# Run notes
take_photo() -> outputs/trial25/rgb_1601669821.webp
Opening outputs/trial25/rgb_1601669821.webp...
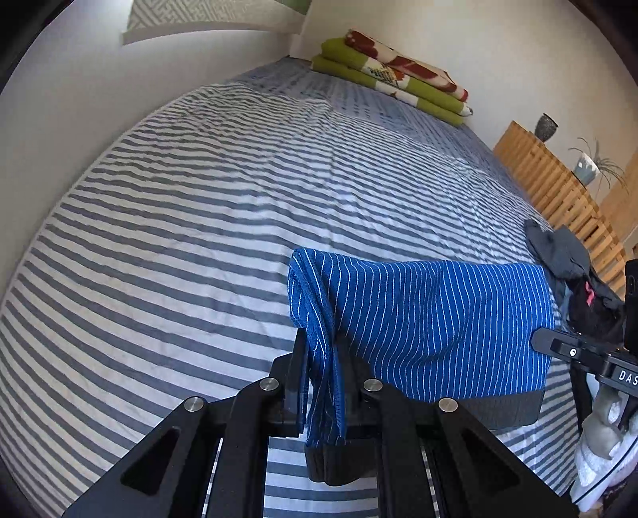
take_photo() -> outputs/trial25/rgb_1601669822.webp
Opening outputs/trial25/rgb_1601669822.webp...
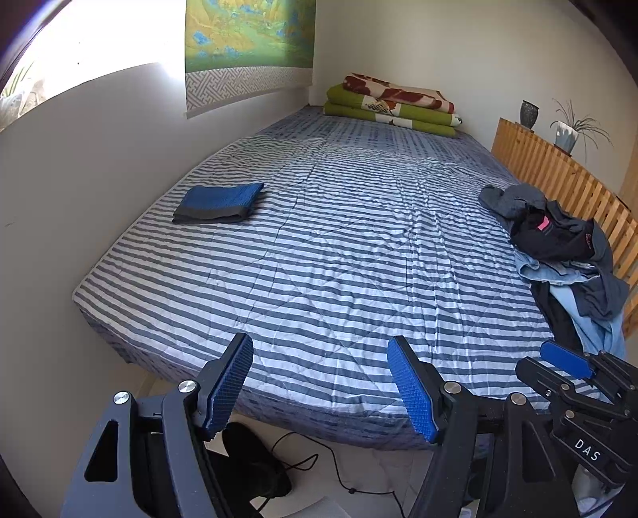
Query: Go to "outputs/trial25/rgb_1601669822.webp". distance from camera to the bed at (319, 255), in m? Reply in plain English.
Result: It's roughly 0.44 m from the lens.
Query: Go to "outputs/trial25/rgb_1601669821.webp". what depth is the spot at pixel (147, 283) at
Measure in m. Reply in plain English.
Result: The depth is 0.19 m.
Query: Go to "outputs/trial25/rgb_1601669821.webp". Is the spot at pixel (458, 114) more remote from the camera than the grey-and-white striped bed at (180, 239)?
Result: Yes
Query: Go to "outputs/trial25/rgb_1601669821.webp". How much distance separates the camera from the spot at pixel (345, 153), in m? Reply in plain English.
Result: Approximately 0.42 m.
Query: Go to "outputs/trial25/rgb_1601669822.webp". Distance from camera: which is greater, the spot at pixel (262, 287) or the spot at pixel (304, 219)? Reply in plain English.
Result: The spot at pixel (304, 219) is deeper.
